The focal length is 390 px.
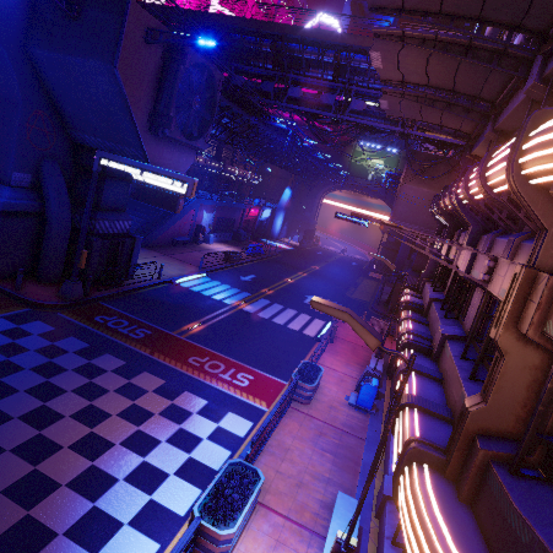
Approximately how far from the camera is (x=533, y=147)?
4.41 m

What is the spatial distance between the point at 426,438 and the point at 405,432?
1.04ft

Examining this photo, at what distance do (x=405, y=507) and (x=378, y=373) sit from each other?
44.0 feet

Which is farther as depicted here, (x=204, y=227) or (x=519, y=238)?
(x=204, y=227)

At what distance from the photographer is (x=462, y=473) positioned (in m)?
5.30

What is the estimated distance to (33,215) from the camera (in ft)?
63.2

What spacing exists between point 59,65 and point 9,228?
25.7 ft

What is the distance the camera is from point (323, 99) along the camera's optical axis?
2869 centimetres

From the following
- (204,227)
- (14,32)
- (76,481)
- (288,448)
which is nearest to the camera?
(76,481)

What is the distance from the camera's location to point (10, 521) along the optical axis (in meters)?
8.40

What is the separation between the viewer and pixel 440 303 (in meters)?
14.3

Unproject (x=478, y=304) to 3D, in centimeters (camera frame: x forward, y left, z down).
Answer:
(964, -490, 64)

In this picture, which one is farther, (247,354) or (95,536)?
(247,354)

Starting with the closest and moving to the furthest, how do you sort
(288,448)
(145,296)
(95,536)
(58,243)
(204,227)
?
(95,536), (288,448), (58,243), (145,296), (204,227)

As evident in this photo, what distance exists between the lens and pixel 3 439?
33.8ft

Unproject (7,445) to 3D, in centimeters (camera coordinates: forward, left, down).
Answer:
(1016, 678, 422)

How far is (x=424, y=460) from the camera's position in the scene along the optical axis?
5.66 metres

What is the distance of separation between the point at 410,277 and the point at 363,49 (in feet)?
62.3

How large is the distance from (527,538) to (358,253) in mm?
75572

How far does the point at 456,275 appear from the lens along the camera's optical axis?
563 inches

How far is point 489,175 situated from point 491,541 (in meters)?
4.88

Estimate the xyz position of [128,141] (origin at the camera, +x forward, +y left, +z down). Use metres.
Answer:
(18.37, 7.14, -6.53)

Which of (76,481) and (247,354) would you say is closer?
(76,481)
